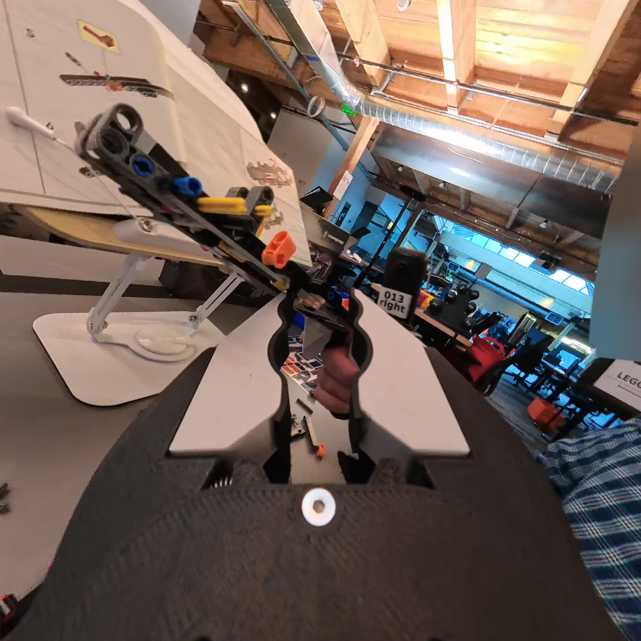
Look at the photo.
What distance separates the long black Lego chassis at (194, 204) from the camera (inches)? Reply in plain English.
It's about 3.9 inches away.
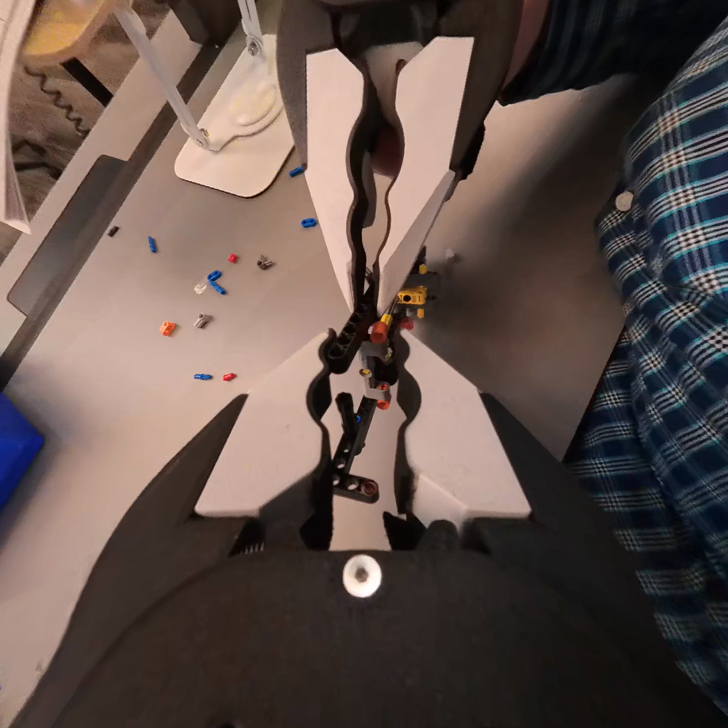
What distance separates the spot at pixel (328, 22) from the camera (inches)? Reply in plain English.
It's about 4.6 inches away.
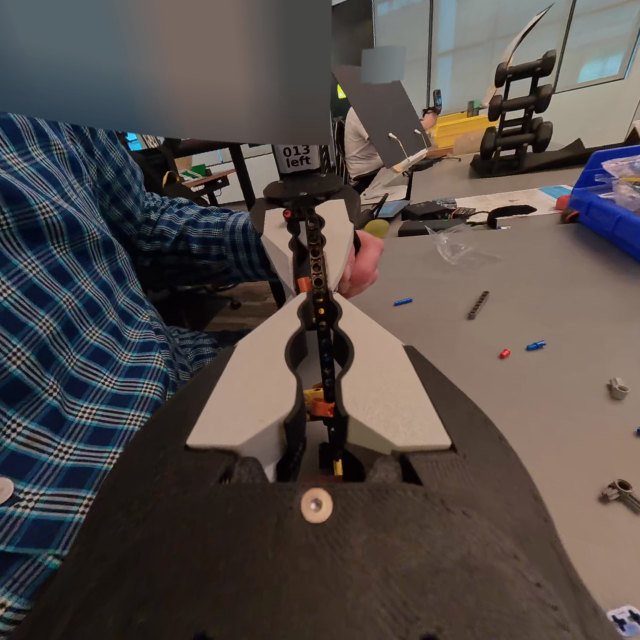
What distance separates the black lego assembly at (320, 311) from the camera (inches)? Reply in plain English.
It's about 5.3 inches away.
